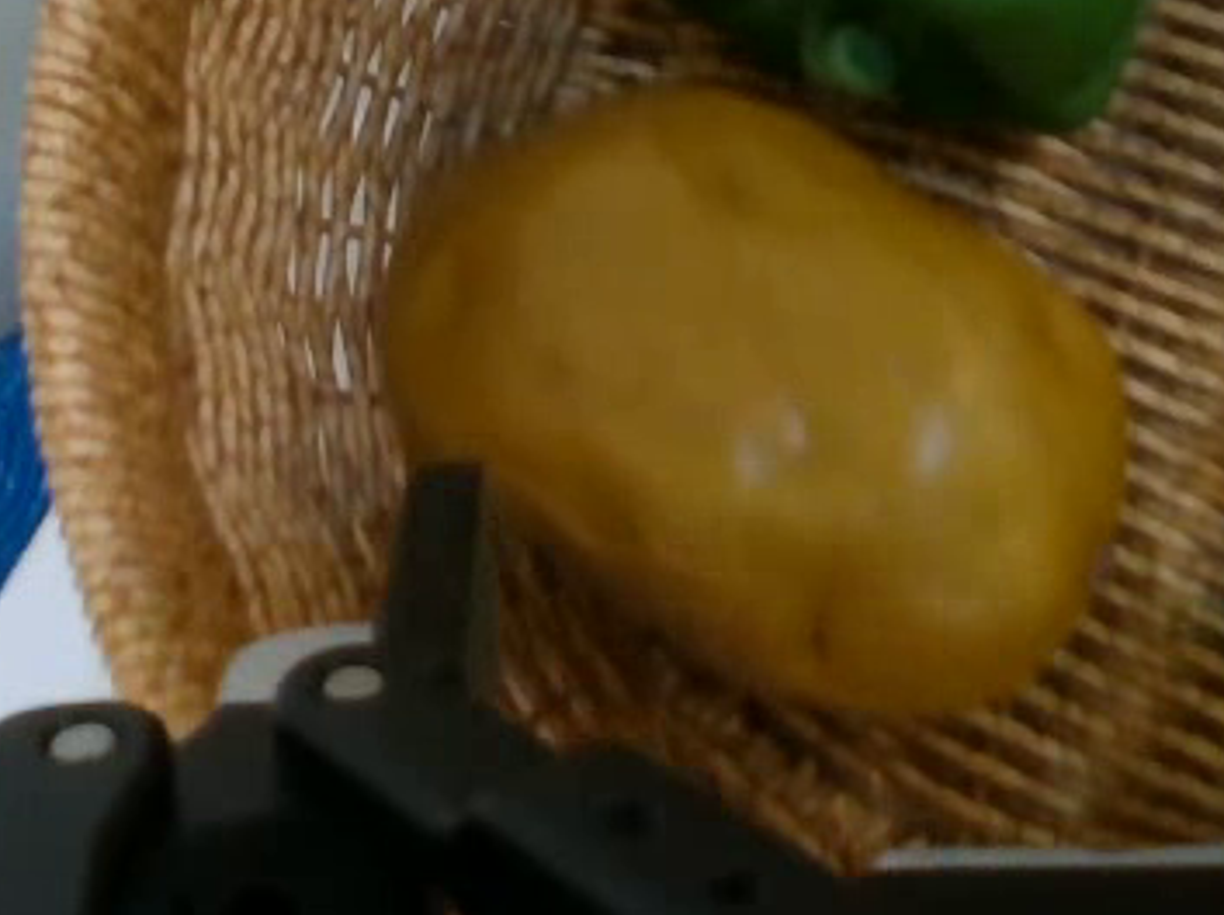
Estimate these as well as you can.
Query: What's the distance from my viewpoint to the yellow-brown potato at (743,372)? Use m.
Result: roughly 0.235 m
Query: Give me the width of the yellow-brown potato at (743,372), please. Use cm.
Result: roughly 5.8 cm
